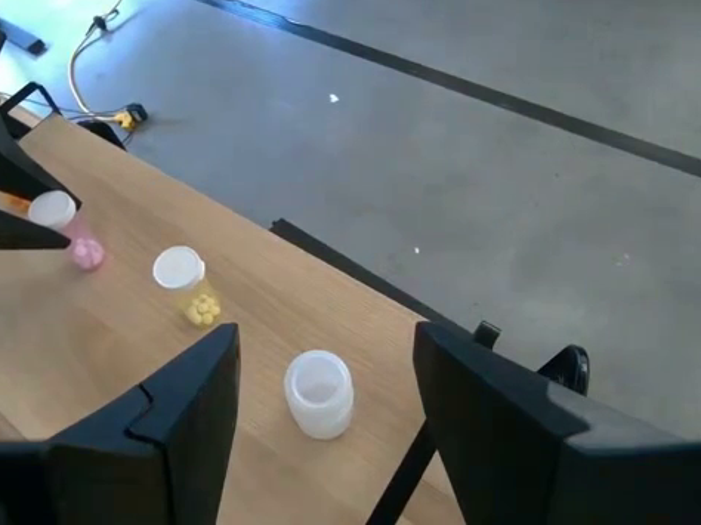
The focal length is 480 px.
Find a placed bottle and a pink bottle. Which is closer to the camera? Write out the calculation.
Placed bottle: pixel (179, 268), depth ≈ 26.0 cm
Pink bottle: pixel (53, 213), depth ≈ 29.2 cm
Depths: 26.0 < 29.2
Answer: placed bottle
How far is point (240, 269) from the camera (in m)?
0.328
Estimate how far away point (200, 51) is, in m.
2.061
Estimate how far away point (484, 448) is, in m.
0.075
